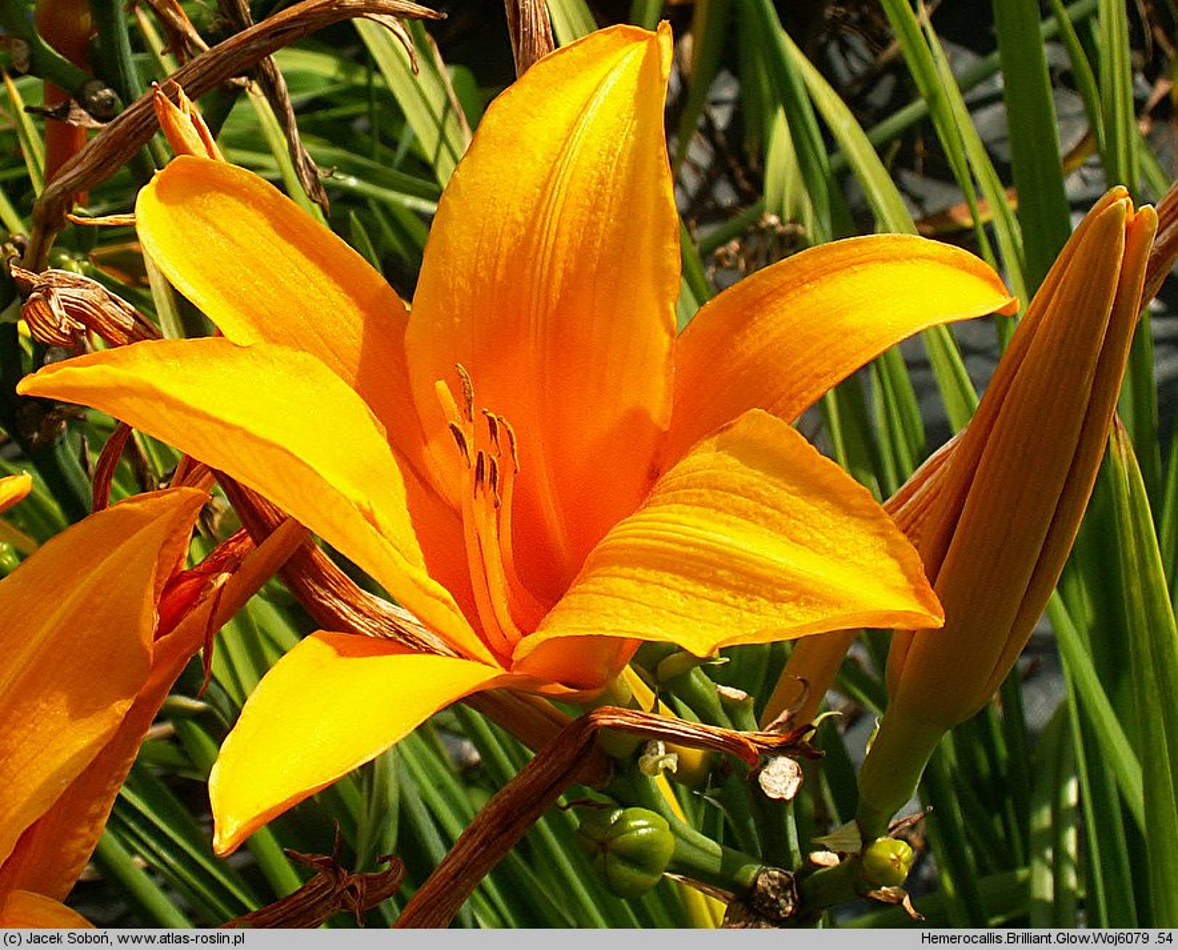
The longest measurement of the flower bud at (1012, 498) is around 84 millimetres.
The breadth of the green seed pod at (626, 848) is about 12 millimetres.
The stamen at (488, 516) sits 256 millimetres from the camera.
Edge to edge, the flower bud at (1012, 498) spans 19 millimetres.
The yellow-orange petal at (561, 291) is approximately 34 millimetres in width.
